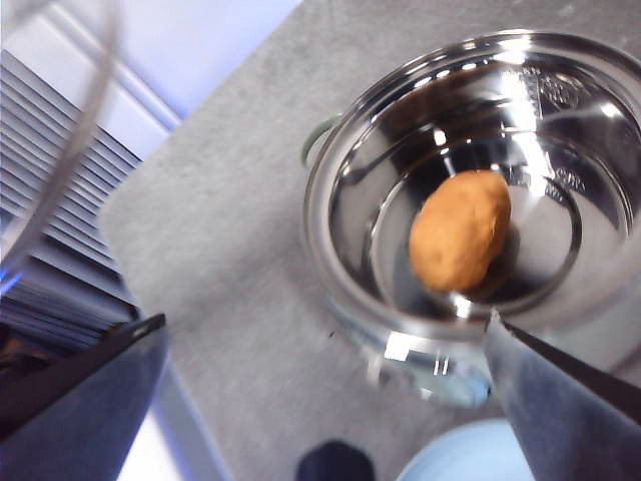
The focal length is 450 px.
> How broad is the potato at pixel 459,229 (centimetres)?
6.2 cm
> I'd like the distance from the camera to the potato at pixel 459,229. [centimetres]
31.0 cm
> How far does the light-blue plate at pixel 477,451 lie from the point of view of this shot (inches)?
12.6 in
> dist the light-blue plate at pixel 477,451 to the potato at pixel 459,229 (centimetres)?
15.7 cm
